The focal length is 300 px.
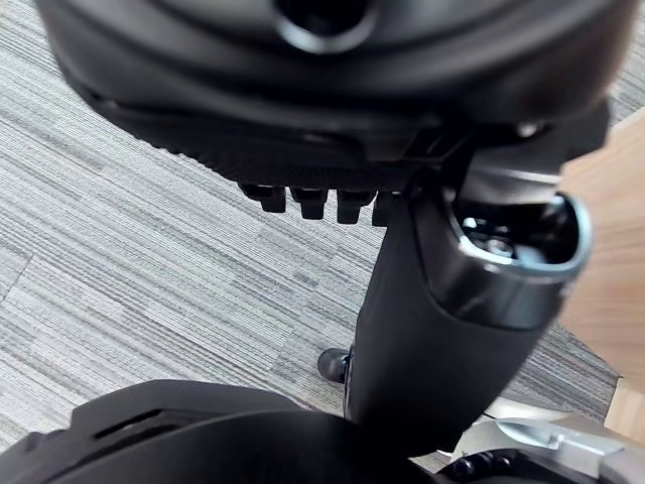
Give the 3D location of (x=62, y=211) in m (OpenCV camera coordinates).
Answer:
(-0.517, -0.088, 0.568)

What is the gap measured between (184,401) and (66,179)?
2.382 ft

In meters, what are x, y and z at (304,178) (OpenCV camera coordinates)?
(-0.007, -0.018, 0.071)

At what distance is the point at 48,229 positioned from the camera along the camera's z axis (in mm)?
560

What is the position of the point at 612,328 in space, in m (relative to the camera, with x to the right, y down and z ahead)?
(0.414, 0.106, 0.446)

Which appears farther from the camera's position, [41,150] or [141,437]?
[41,150]

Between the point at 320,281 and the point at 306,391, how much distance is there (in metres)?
0.20

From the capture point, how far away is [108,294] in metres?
0.55

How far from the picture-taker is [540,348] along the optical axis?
586mm

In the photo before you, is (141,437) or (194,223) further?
(194,223)

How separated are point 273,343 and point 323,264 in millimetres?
174

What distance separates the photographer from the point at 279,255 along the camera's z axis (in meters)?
0.59

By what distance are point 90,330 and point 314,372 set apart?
1.345 feet

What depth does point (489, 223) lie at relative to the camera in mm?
54

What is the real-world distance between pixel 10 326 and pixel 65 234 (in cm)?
18.5

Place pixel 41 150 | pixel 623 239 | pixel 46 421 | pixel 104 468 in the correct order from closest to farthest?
1. pixel 104 468
2. pixel 623 239
3. pixel 46 421
4. pixel 41 150

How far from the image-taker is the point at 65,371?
1.712 ft

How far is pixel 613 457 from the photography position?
7.6 centimetres

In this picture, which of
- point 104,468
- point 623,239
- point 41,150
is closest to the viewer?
point 104,468

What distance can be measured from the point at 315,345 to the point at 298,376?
6.3cm

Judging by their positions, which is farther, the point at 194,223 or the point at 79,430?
the point at 194,223

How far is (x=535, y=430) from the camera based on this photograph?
8.4 centimetres

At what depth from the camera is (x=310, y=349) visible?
1.850 feet
